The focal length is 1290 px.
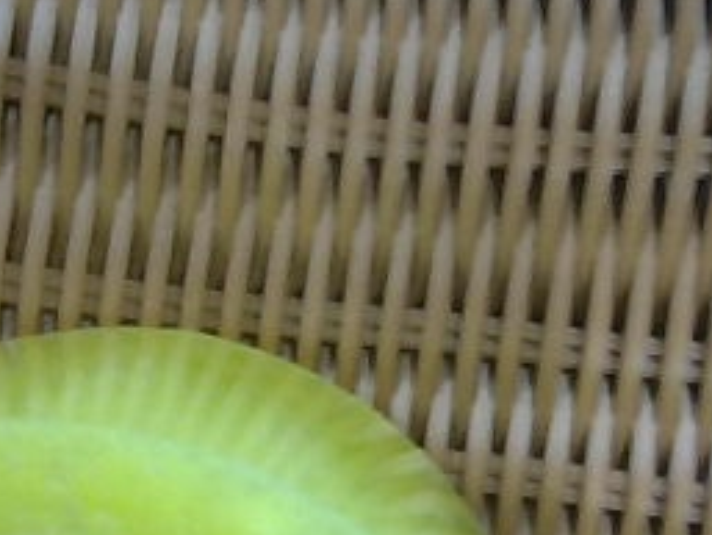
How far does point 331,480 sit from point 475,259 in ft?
0.166

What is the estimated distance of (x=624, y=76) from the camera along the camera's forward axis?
169 millimetres

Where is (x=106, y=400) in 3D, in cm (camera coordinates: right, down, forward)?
(-2.5, 1.3, 13.2)

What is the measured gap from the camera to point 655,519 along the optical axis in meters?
0.175

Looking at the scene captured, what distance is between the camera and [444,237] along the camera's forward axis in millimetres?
172

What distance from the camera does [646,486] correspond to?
17.4 centimetres

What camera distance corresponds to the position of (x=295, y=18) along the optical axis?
0.563 ft

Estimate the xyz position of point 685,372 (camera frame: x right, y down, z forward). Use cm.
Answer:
(4.4, 1.4, 17.2)

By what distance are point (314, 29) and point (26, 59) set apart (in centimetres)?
3.9

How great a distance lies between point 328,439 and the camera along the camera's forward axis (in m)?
0.142

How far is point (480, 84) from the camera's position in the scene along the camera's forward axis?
0.555ft

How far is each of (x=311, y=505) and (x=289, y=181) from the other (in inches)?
2.57

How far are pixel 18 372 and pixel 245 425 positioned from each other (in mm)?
26

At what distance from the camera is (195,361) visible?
0.151m

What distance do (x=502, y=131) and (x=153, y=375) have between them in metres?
0.058

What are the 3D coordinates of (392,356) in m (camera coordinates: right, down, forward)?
(0.005, 0.012, 0.174)

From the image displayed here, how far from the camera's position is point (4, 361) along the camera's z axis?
0.147 meters

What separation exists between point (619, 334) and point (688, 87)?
0.112 feet
